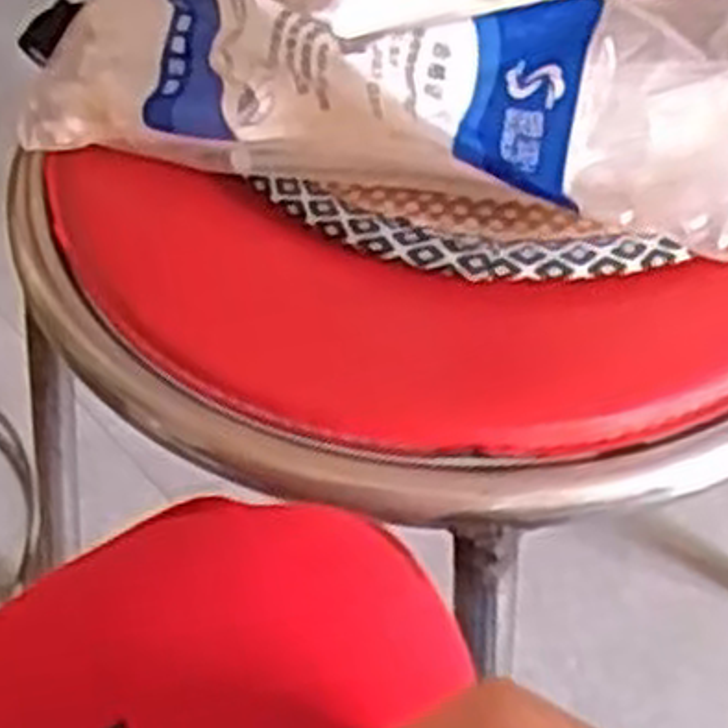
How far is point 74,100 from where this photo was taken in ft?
2.016

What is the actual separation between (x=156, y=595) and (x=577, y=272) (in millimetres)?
246

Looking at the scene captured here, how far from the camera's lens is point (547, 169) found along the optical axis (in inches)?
20.89

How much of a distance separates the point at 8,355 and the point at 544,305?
693 mm

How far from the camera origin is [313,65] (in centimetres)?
52.8

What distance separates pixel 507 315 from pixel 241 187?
12.5 centimetres

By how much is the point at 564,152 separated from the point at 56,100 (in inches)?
9.19

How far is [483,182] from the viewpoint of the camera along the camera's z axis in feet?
1.840

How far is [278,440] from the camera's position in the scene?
21.36 inches

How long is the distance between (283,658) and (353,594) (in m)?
0.028

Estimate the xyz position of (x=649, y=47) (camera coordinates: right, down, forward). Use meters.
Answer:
(0.107, -0.119, 0.535)

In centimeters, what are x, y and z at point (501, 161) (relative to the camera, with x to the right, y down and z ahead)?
(5.1, -7.5, 52.4)

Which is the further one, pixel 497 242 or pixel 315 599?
pixel 497 242

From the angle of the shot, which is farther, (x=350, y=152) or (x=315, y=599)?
(x=350, y=152)

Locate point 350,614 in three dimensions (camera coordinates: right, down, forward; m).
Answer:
(-0.004, 0.066, 0.373)

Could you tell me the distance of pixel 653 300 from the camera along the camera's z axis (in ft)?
1.895

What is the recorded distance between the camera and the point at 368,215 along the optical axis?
576mm

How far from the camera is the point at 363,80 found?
0.517m

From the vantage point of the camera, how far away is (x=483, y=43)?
0.537 m

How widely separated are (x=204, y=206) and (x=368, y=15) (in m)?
0.114

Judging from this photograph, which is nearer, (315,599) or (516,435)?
(315,599)
